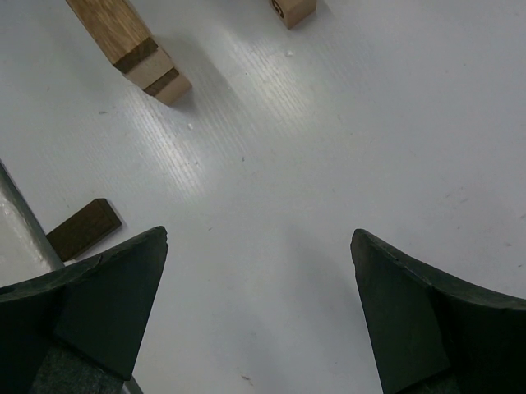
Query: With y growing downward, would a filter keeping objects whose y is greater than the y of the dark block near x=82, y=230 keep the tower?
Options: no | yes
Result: no
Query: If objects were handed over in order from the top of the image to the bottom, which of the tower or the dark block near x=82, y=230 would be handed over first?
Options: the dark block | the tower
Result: the tower
